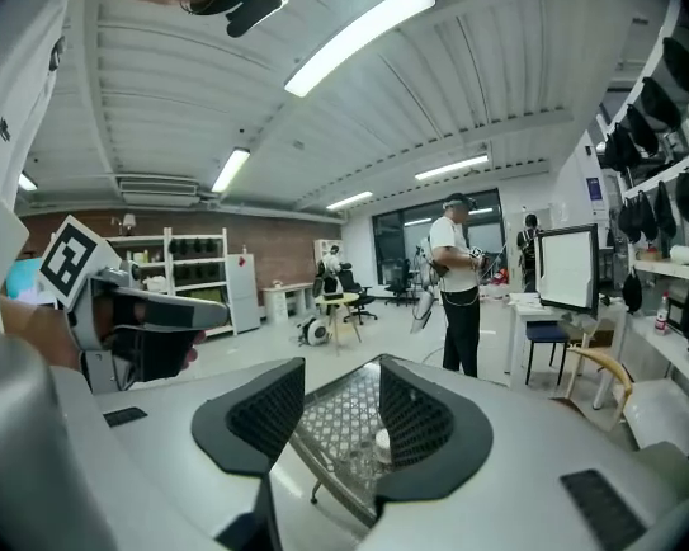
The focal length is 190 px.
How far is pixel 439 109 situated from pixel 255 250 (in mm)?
4179

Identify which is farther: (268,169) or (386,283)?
(386,283)

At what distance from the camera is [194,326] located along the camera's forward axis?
134 millimetres

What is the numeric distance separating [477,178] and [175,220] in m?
6.266

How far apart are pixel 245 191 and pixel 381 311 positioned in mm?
3917

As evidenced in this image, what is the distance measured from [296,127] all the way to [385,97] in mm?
1114

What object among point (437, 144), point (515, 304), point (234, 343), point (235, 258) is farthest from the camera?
point (235, 258)

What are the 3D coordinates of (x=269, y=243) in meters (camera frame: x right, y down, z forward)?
(-1.775, -0.762, 4.310)

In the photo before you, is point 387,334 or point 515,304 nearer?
point 515,304

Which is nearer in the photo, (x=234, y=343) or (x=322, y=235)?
(x=234, y=343)

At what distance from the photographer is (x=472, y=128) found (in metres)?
1.968

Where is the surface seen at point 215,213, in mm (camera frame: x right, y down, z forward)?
(-2664, -1252, 3367)

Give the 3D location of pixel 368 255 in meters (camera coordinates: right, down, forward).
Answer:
(0.719, -0.582, 5.621)

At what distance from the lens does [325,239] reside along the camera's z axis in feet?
18.487

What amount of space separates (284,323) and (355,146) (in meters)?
3.540

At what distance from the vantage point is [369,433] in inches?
19.09

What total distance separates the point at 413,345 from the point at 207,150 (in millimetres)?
3839

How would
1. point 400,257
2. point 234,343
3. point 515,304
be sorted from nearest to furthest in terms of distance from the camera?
point 515,304 < point 234,343 < point 400,257

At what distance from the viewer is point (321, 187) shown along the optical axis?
3942 millimetres

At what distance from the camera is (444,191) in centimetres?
404.4

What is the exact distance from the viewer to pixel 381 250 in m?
5.664

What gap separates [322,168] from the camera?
10.222 ft

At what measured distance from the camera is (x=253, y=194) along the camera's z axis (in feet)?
12.446
